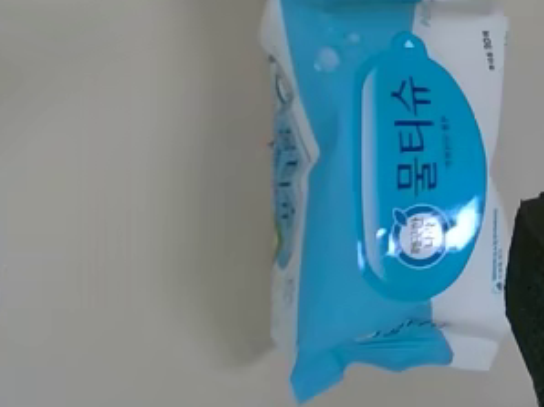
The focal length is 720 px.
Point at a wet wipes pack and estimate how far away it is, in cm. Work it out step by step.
Pixel: (386, 66)
Edge pixels: (272, 176), (491, 176)
Size in the image = 491 - 272 = 219 px
Actual size ~ 7.4 cm
Distance from the camera = focal length * actual size / size in the image = 720 * 7.4 / 219 = 24.3 cm
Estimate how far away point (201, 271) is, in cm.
26.1
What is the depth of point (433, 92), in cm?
22.5
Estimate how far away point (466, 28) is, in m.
0.235
